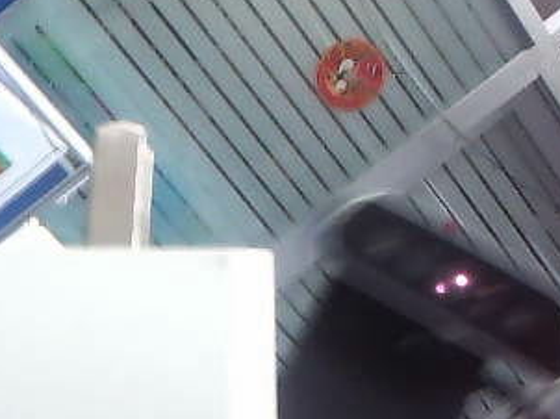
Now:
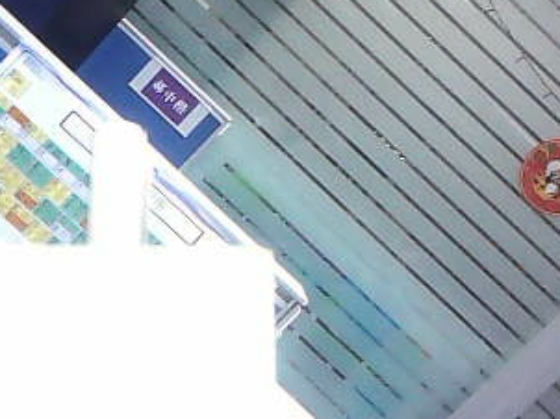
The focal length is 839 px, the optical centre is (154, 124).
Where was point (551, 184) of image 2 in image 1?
[342, 81]
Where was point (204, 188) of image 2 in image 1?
[10, 46]
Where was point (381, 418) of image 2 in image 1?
hidden
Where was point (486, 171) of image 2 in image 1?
[287, 62]
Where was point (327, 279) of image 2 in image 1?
hidden
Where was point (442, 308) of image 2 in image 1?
[228, 188]
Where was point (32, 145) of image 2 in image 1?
out of view
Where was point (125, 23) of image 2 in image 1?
out of view
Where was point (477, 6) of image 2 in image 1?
out of view
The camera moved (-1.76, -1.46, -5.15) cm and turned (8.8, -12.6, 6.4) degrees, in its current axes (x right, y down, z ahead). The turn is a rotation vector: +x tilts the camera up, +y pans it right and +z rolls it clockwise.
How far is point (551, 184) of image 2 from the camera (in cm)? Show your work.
Match in image 1: (342, 81)
Lens distortion: small
With the camera's turn undone = (342, 81) rotated by (-8.8, 12.6, -6.4) degrees = (551, 179)
Parallax in y = 179 - 184 = -5 px, too small to triangulate
Depth ≈ 185.5 cm
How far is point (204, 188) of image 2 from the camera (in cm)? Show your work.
Match in image 1: (10, 46)
Lens distortion: small
With the camera's turn undone = (10, 46) rotated by (-8.8, 12.6, -6.4) degrees = (196, 182)
Parallax in x = 196 - 204 = -8 px, too small to triangulate
Depth ≈ 190.9 cm
